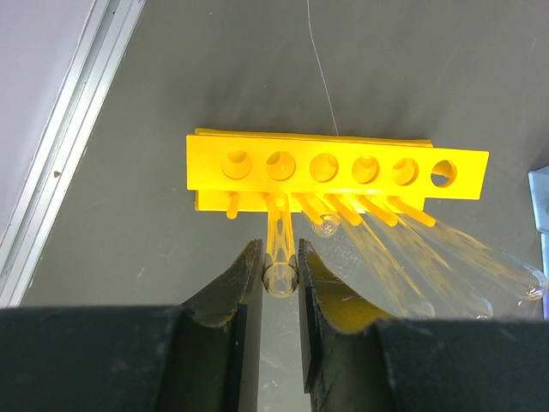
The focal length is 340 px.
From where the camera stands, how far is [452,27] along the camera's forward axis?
1.061 feet

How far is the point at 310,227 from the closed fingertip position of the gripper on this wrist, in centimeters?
20.8

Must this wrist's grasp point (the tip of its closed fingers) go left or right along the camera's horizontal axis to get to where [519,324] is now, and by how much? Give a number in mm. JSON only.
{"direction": "right", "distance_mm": 23}

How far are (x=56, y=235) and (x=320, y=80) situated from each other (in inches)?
11.78

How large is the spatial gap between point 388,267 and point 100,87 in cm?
34.2

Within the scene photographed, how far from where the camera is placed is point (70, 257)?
33.3 centimetres

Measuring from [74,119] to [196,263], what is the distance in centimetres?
17.8

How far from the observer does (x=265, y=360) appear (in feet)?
1.271

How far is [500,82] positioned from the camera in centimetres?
34.2

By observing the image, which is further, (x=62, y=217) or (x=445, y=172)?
(x=62, y=217)

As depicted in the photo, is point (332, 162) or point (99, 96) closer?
point (332, 162)

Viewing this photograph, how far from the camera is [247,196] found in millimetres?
311

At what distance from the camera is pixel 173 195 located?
33.0 centimetres

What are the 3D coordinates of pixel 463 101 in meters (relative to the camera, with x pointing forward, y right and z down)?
(0.342, 0.190, -0.108)

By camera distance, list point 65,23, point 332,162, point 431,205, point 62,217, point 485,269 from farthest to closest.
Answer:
point 485,269
point 431,205
point 62,217
point 65,23
point 332,162

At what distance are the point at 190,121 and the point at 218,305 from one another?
268 millimetres

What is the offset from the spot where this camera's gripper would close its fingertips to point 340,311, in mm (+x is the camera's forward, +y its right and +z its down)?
(-75, 13, 4)

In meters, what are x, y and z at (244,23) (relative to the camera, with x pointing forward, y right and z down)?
(0.301, -0.032, -0.165)

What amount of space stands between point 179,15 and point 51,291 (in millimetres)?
297

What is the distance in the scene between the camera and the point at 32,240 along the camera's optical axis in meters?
0.329

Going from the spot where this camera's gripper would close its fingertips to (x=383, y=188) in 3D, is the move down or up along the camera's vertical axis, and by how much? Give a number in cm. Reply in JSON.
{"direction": "up", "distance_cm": 3.3}

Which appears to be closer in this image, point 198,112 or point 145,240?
point 198,112

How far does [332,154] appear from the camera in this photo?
0.246 metres

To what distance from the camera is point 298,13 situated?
0.997ft

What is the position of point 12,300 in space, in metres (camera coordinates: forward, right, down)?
(0.339, -0.273, 0.096)

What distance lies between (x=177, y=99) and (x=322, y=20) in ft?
0.501

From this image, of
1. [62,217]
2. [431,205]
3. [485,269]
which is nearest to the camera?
[62,217]
